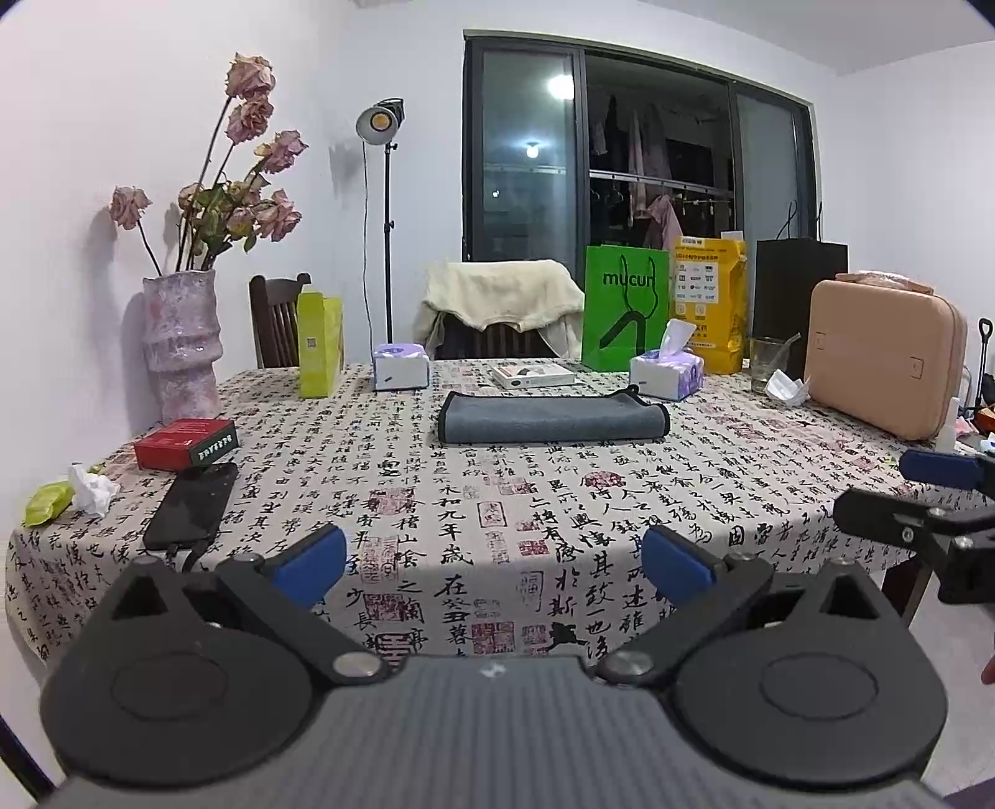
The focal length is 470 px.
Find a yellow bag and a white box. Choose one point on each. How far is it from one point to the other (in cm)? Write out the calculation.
Yellow bag: at (709, 268), depth ≈ 89.4 cm
White box: at (509, 374), depth ≈ 81.8 cm
Offset across the image ≈ 50.3 cm
Depth offset = 89.4 - 81.8 = 7.6 cm
Distance = sqrt(offset across the image^2 + depth offset^2) = sqrt(50.3^2 + 7.6^2) = 50.9 cm
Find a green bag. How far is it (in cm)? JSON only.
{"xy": [627, 304], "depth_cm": 92.2}
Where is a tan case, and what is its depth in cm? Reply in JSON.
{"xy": [886, 352], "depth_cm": 52.8}
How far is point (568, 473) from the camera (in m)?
0.474
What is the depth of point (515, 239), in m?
2.340
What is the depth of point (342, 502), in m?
0.412
